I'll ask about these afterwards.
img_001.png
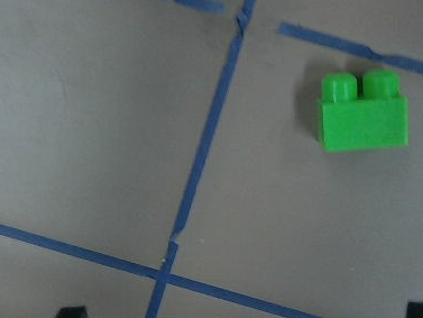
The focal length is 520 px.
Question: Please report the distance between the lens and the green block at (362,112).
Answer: Estimated at 15.6 inches.

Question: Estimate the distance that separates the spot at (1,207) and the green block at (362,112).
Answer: Approximately 12.6 inches.

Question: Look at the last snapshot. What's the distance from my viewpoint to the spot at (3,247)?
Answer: Depth: 18.8 inches.

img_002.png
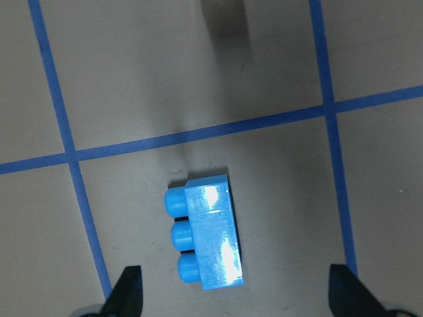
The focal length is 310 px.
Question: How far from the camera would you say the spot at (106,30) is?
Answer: 10.4 inches or so.

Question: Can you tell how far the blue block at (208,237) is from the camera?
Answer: I'd estimate 10.2 inches.

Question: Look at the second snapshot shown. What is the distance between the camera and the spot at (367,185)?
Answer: About 11.1 inches.

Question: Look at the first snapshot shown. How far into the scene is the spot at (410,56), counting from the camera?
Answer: About 16.3 inches.

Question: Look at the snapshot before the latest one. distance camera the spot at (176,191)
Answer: Its depth is about 17.9 inches.

